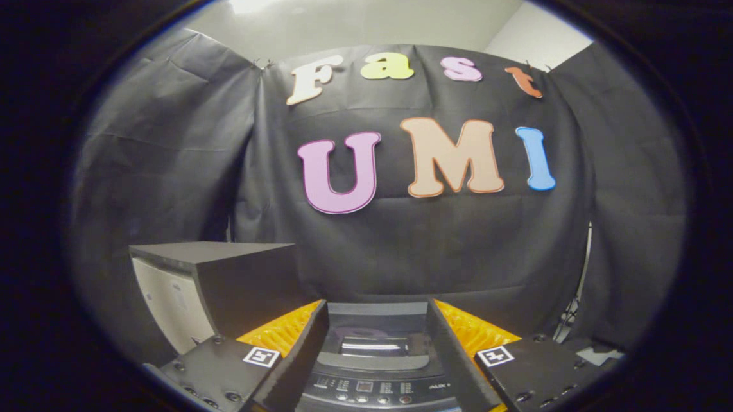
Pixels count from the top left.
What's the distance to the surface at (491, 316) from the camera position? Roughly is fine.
22 in, roughly.

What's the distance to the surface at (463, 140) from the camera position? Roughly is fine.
25 in, roughly.

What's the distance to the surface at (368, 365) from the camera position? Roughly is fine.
10 in, roughly.

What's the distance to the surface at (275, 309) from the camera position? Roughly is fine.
14 in, roughly.

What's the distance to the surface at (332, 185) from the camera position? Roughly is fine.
27 in, roughly.

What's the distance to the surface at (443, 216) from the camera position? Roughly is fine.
24 in, roughly.

